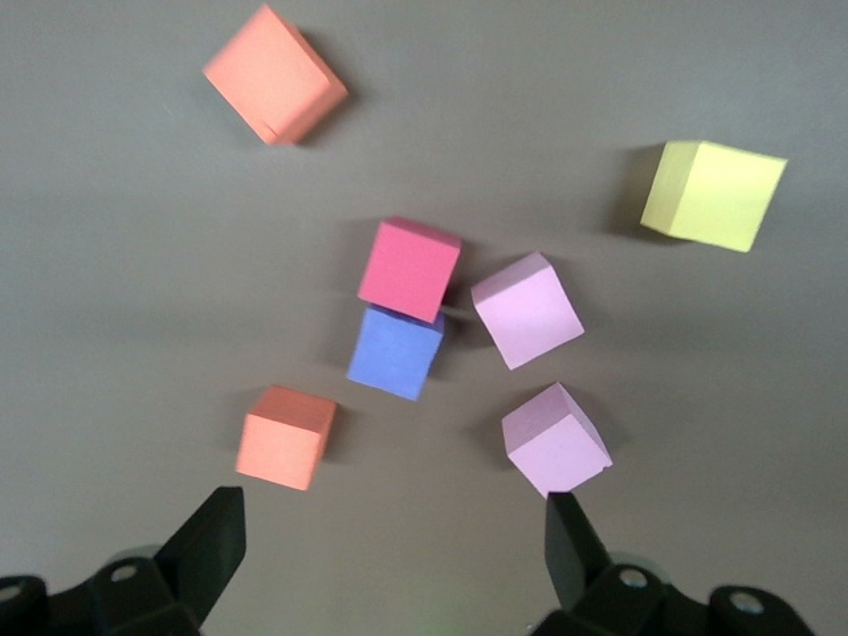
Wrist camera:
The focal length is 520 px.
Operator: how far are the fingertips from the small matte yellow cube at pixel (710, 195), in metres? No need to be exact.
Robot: 0.32 metres
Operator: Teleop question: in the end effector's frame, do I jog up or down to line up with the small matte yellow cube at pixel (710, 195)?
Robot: up
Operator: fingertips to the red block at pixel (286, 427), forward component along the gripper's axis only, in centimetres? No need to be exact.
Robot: 26 centimetres
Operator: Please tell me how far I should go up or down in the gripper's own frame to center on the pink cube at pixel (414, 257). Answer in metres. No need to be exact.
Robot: 0.09 metres up
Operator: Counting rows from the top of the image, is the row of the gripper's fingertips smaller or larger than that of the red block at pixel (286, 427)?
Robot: larger
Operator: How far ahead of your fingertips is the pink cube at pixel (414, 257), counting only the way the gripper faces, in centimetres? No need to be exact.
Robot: 22 centimetres
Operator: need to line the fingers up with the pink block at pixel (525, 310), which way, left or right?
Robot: right
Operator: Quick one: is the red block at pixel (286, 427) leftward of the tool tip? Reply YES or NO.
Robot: YES
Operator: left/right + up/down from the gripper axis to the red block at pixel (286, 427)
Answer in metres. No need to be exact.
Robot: 0.11 metres left, then 0.05 metres down
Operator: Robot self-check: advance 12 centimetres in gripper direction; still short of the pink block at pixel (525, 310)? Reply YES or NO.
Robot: YES
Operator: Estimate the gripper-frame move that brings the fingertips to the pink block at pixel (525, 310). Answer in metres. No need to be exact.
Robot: 0.08 metres right, then 0.05 metres up, then 0.23 metres forward
